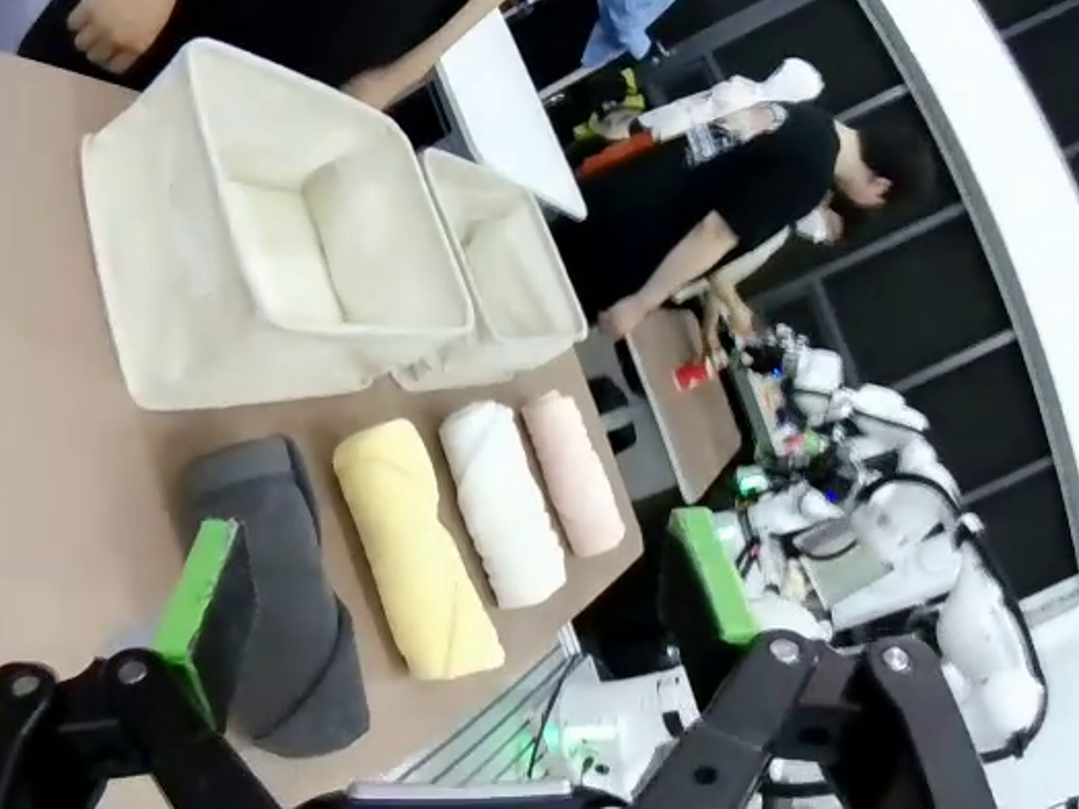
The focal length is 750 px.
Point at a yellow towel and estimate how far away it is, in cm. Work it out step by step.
Location: (445, 639)
Opposite edges: (373, 570), (452, 540)
Size in pixels = √((452 - 373)² + (570 - 540)²) = 85 px
Physical size ≈ 6.8 cm
Distance = focal length · physical size / size in pixels = 750 · 6.8 / 85 = 60.0 cm
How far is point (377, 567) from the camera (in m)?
0.58
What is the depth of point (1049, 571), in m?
3.24
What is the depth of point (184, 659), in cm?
9.6
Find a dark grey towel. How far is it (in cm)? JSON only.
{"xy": [299, 696], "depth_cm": 40.6}
